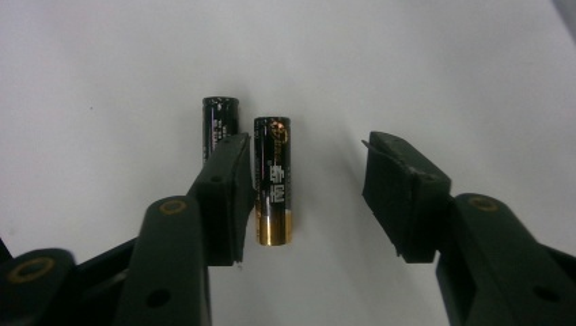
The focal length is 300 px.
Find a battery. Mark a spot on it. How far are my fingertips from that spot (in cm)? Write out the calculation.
Where the fingertips would meet: at (310, 180), depth ≈ 11.2 cm
Battery: at (271, 125), depth ≈ 10.9 cm
Ahead = object depth - fingertip depth = 10.9 - 11.2 = -0.3 cm
Right of the fingertips ≈ -1.5 cm
Down from the fingertips ≈ -2.0 cm
Straight-line distance = √(ahead² + right² + down²) = √((-0.3)² + (-1.5)² + (-2.0)²) = 2.5 cm
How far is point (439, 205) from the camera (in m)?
0.074
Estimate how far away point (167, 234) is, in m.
0.063
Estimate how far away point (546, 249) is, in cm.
6.1
